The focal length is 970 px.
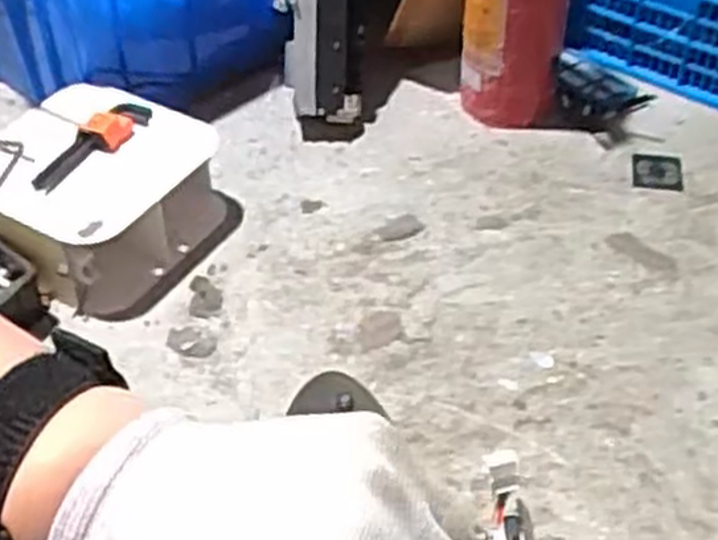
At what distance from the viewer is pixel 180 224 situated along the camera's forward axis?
1200mm

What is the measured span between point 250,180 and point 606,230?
46.6 centimetres

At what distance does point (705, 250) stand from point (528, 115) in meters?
0.327

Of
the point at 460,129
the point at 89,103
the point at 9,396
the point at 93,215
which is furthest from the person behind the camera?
the point at 460,129

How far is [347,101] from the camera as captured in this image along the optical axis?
131.0 centimetres

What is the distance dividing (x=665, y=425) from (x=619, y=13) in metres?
0.691

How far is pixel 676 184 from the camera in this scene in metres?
1.272

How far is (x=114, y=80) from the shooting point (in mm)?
1263

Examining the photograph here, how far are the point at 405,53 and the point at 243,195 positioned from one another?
0.329m

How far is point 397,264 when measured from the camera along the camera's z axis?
3.831 ft

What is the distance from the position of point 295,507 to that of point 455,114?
1186 mm

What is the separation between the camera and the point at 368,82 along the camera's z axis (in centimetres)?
140.4

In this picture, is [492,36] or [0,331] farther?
[492,36]

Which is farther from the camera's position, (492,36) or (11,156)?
(492,36)

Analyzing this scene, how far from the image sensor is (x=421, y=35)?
136.3 cm

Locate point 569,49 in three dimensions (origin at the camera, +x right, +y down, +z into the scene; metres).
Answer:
(0.320, -0.335, 1.454)

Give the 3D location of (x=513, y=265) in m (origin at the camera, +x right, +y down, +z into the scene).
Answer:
(0.186, -0.006, 1.161)

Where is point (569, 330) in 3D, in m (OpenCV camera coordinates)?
(0.238, 0.067, 1.095)

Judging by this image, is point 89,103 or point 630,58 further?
point 630,58

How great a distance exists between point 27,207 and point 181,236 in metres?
0.186

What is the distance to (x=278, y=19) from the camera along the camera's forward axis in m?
1.344

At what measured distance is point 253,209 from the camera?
1.249 metres

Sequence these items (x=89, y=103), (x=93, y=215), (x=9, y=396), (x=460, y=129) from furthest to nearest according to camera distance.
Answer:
(x=460, y=129) > (x=89, y=103) > (x=93, y=215) > (x=9, y=396)
